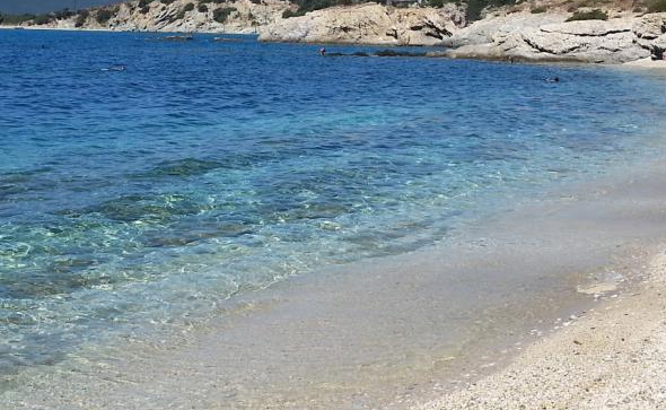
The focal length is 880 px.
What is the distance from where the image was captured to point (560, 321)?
9278 millimetres

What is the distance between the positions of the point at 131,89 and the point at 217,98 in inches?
237

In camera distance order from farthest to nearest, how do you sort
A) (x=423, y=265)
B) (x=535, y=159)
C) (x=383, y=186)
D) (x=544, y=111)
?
(x=544, y=111) → (x=535, y=159) → (x=383, y=186) → (x=423, y=265)

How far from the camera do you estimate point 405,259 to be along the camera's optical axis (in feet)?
39.5

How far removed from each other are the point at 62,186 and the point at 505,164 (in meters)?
9.71

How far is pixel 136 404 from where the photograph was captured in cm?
735

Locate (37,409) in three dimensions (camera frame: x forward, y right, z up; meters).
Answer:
(7.24, -2.48, -1.71)

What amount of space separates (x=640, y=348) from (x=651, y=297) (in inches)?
77.3

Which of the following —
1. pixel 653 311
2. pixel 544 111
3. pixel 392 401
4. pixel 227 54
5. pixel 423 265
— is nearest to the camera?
pixel 392 401

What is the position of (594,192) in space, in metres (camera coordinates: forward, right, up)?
(16.59, 4.87, 0.21)

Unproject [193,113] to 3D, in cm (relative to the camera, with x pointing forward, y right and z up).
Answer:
(3098, -487, 316)

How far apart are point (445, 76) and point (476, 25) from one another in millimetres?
30741

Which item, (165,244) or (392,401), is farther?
(165,244)

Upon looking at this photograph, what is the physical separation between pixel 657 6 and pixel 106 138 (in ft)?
164

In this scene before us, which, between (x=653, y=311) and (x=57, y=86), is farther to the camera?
(x=57, y=86)

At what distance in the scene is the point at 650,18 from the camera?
57.8 metres

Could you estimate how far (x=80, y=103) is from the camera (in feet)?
110

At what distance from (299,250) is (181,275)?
197 cm

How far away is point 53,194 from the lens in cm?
1607

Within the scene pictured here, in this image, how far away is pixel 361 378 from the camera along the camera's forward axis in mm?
7891

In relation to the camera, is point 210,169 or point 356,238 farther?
point 210,169

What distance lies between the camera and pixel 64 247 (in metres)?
12.3

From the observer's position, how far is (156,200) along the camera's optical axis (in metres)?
15.7
